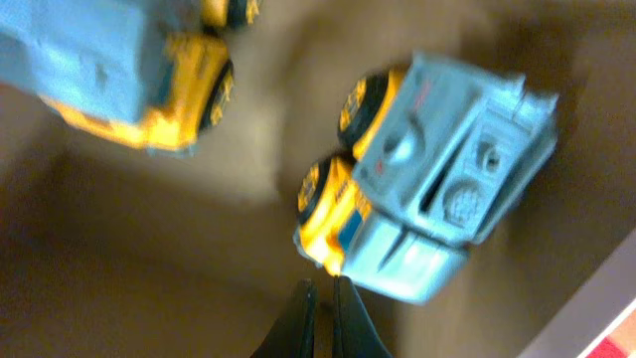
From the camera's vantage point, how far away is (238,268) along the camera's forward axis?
7.35 inches

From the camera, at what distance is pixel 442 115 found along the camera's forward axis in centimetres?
9.4

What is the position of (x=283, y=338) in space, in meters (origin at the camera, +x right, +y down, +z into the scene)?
(-0.006, 0.031, 0.062)

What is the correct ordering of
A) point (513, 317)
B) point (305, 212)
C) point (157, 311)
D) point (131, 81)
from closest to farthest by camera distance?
point (131, 81), point (513, 317), point (305, 212), point (157, 311)

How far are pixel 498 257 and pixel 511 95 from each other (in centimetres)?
6.2

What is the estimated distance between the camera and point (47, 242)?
0.164 metres

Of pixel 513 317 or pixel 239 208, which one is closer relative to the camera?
pixel 513 317

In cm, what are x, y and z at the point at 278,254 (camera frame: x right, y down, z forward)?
(-2.1, 4.4, 18.5)

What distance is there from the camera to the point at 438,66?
0.097 meters

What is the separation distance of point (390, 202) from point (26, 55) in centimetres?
10.3

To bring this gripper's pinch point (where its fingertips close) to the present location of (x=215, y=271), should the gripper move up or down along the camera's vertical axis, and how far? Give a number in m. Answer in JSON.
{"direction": "down", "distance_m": 0.020}

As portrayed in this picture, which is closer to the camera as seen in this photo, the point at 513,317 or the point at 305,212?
the point at 513,317

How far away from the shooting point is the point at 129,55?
7.9 centimetres

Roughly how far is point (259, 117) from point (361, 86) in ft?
0.167

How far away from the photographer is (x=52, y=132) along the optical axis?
0.475ft

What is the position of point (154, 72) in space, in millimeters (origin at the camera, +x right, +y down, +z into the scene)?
(-43, -29, 86)

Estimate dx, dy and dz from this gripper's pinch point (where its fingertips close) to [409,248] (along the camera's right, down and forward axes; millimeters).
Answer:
(31, -12, 10)

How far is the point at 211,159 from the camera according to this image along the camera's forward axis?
0.529 ft

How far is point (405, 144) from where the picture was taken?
3.86 inches

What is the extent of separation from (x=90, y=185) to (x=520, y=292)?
7.58 inches

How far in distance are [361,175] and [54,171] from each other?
14.9 centimetres

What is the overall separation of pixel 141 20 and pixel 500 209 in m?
0.112

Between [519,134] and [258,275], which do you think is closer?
[519,134]

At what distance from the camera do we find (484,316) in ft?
0.381

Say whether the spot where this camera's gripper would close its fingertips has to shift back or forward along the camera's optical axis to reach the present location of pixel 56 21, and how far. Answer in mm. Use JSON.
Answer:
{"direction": "back", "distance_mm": 22}

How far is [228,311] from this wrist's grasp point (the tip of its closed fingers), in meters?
0.105

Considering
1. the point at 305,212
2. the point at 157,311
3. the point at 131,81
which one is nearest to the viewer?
the point at 131,81
